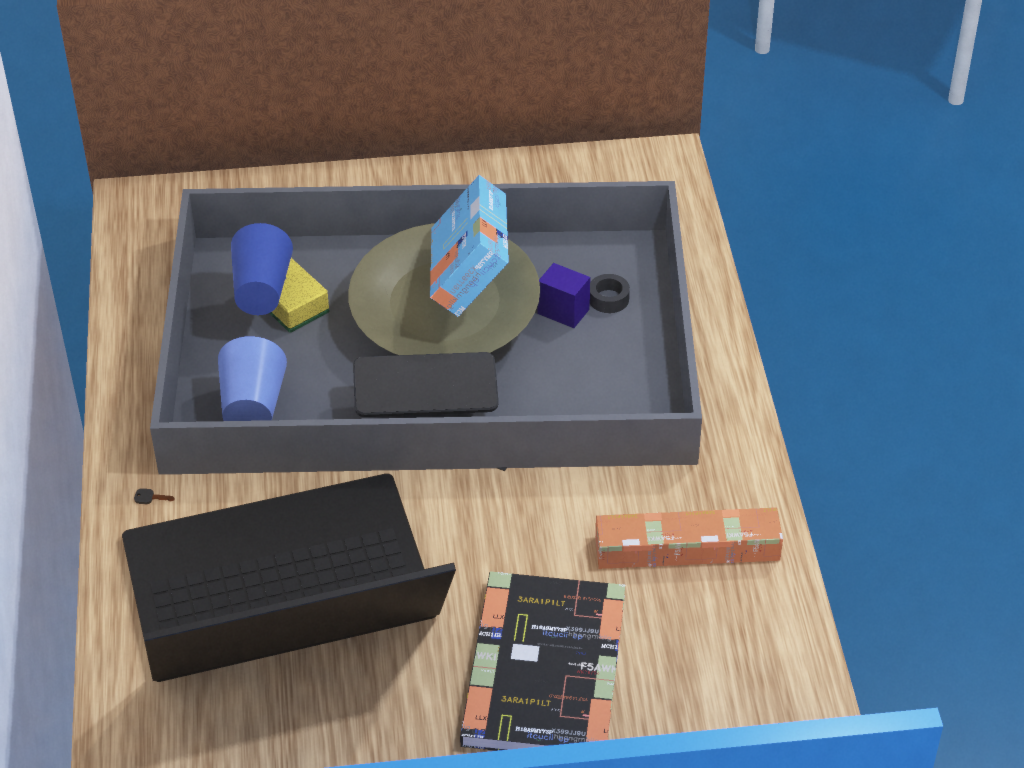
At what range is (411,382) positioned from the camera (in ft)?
7.765

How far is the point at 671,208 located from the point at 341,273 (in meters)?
0.408

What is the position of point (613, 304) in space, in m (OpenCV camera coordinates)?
(0.121, -0.094, 2.506)

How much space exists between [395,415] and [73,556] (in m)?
0.688

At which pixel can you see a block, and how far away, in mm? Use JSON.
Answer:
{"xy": [564, 295], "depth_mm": 2468}

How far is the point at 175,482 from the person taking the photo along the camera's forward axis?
233.3 centimetres

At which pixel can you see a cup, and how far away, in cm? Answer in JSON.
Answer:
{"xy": [250, 378], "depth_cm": 234.4}

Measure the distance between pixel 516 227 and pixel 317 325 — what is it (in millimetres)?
288

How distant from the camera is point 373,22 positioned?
2620 mm

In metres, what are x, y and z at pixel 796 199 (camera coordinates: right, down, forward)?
(0.501, -0.325, 3.712)

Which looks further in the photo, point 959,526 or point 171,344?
point 959,526

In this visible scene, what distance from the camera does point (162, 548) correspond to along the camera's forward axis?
2251 mm

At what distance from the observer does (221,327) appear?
250.2 centimetres

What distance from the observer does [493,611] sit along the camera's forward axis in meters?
2.181

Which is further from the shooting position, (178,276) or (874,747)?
(178,276)

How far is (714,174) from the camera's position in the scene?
12.339ft

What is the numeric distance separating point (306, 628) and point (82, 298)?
5.216ft

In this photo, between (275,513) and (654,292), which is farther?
(654,292)

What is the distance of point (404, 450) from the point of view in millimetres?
2322
